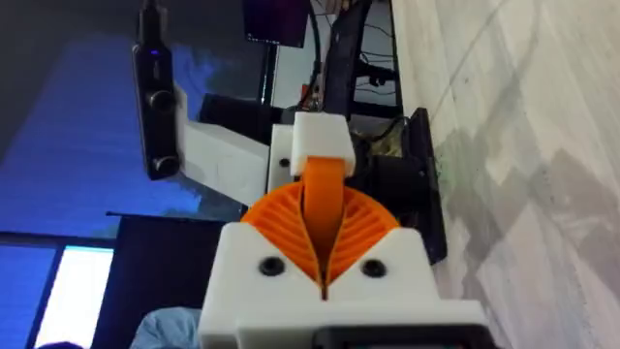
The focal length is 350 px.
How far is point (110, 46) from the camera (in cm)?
264.7
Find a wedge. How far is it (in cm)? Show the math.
Position in the image: (324, 184)
Opposite edges: (302, 217), (342, 219)
Apparent size = √((342 − 302)² + (219 − 217)²) = 40 px
Real size ≈ 1.9 cm
Depth = focal length × real size ÷ apparent size = 350 × 1.9 ÷ 40 = 16.6 cm
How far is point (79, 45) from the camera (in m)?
2.598
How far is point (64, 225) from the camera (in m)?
2.262
